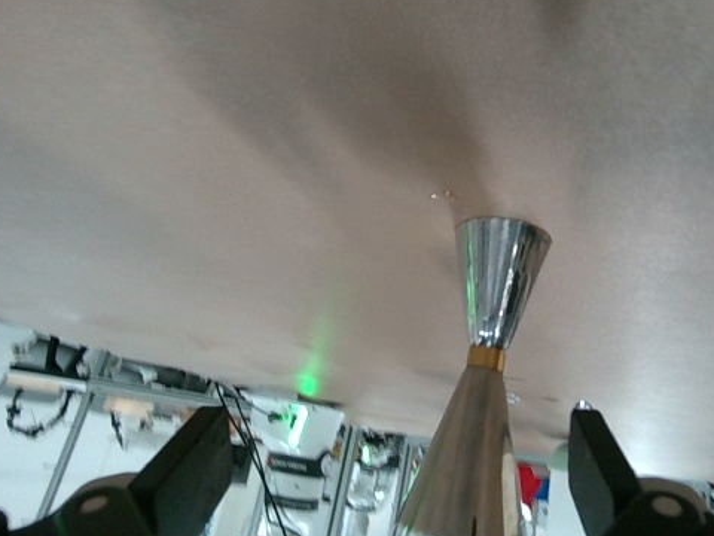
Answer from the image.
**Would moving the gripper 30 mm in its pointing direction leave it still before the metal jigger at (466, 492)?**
No.

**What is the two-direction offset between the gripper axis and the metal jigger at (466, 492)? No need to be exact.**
20 mm right, 26 mm down.

